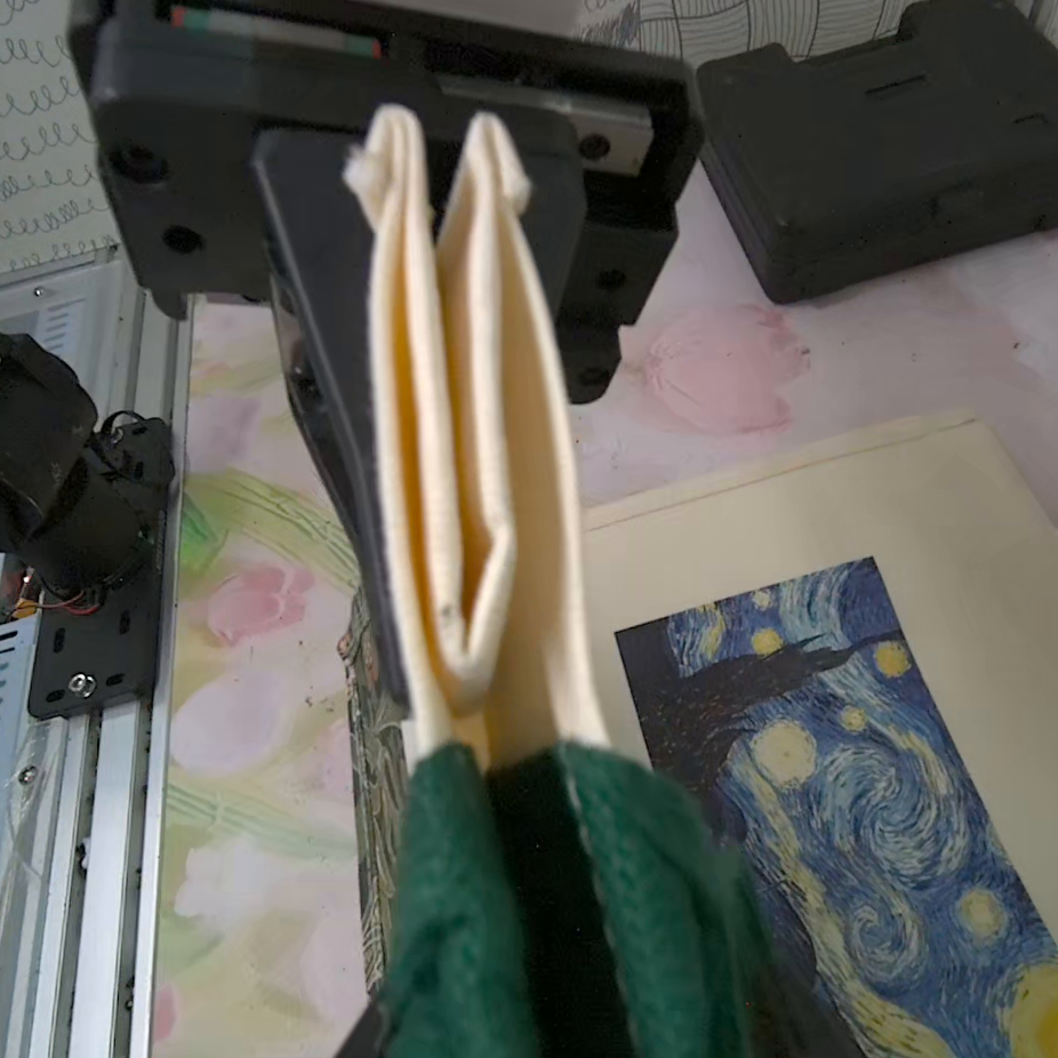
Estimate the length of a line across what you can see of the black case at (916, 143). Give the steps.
Physical span ≈ 15.9 cm
Opposite edges: (886, 38), (948, 254)
Apparent span = √((948 - 886)² + (254 - 38)²) = 225 px
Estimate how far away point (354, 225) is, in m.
0.11
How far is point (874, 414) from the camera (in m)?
0.47
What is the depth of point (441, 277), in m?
0.09
